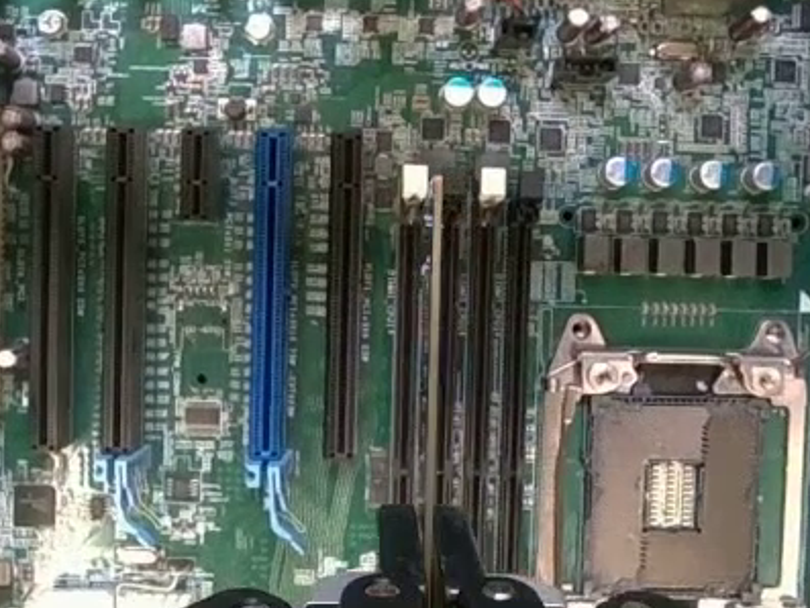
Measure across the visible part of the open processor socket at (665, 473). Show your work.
Real span: about 7.7 cm
Edges: (540, 468), (803, 479)
Span in pixels = sqrt((803 - 540)^2 + (479 - 468)^2) = 263 px
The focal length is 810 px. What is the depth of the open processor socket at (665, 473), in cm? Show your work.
Depth = focal length * real span / span in pixels = 810 * 7.7 / 263 = 23.7 cm
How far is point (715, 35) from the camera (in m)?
0.228
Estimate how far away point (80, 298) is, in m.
0.228
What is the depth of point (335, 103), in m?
0.227
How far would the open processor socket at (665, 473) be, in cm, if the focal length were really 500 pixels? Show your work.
Depth = focal length * real span / span in pixels = 500 * 7.7 / 263 = 14.6 cm
